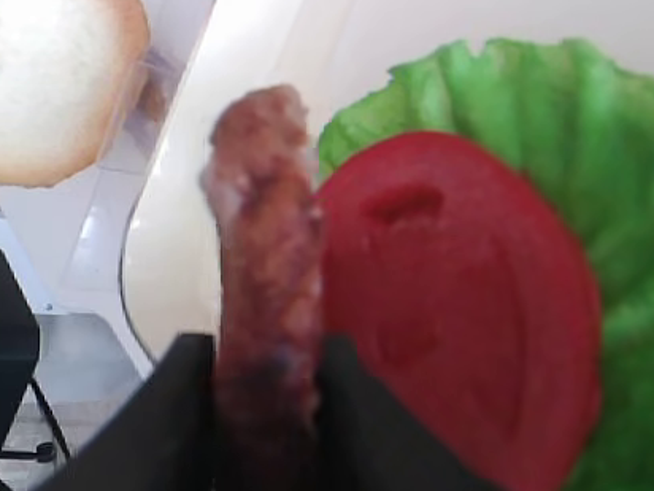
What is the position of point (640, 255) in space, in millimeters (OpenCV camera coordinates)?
(50, 1, 130)

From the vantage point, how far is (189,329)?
0.249 meters

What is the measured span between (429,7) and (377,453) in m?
0.141

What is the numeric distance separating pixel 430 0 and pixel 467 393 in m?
0.104

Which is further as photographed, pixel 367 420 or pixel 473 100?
pixel 473 100

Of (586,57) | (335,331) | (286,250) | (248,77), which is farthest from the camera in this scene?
(248,77)

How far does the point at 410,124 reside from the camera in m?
0.169

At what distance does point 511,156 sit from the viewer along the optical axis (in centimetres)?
15.2

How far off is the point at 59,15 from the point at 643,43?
0.187 meters

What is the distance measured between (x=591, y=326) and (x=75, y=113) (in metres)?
0.212

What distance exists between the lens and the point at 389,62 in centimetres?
20.6

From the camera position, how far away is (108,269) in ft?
0.984

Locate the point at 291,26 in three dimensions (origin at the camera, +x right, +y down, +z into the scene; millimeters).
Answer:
(-11, -68, 237)

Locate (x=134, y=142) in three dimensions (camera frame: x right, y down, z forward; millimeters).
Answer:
(-75, -40, 294)

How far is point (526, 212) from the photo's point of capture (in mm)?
135

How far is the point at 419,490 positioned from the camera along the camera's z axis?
0.252ft

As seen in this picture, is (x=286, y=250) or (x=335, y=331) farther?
(x=335, y=331)

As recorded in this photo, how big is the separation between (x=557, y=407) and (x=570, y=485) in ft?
0.050

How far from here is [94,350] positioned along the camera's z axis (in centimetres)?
123.8

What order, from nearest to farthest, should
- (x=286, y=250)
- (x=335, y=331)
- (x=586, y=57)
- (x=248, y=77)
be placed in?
(x=286, y=250) → (x=586, y=57) → (x=335, y=331) → (x=248, y=77)

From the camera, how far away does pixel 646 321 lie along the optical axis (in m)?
0.129

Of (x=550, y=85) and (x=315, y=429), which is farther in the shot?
(x=550, y=85)

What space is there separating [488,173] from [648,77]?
0.030 meters
